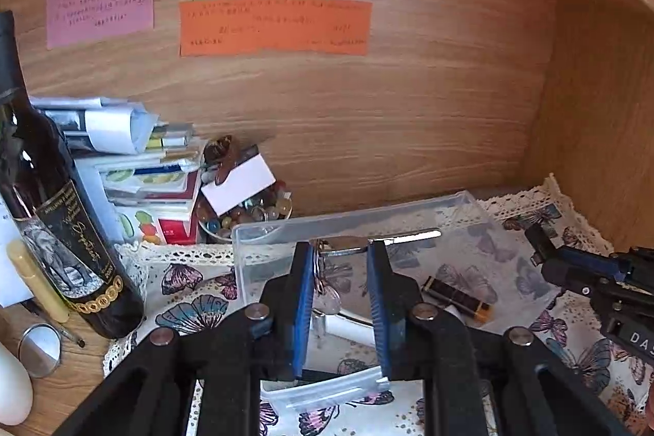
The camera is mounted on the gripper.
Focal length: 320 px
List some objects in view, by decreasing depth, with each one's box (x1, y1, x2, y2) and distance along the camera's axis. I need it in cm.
white card: [201, 154, 276, 216]; 31.1 cm
clear plastic box: [232, 191, 478, 303]; 30.9 cm
clear plastic box: [260, 367, 390, 415]; 18.9 cm

